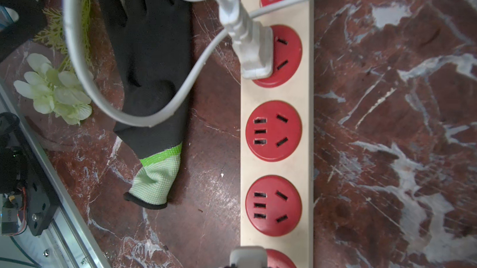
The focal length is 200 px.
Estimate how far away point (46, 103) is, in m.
0.23
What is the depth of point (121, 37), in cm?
19.8
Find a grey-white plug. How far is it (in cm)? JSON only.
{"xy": [247, 259], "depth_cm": 9.4}
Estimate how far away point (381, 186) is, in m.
0.13
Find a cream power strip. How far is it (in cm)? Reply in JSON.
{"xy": [274, 169], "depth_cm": 12.6}
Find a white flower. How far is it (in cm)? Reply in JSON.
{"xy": [53, 90], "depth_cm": 22.2}
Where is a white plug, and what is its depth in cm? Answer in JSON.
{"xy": [252, 48], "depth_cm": 10.3}
